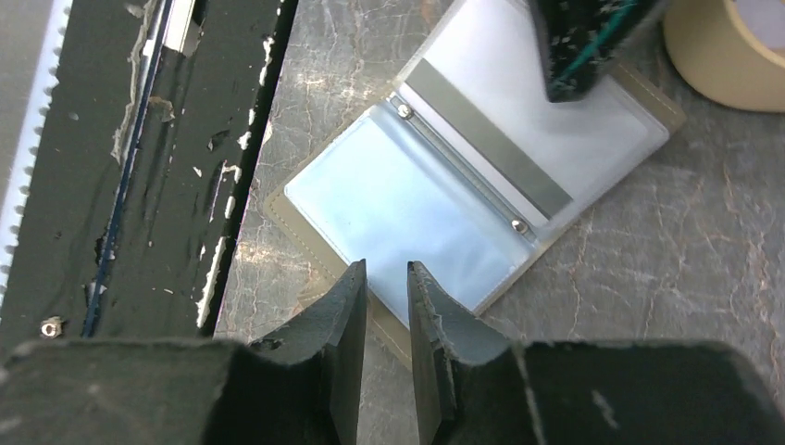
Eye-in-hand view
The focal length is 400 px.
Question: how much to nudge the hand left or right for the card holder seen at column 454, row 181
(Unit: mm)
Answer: right by 29 millimeters

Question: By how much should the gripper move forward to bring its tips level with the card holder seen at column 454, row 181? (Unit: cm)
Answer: approx. 4.2 centimeters

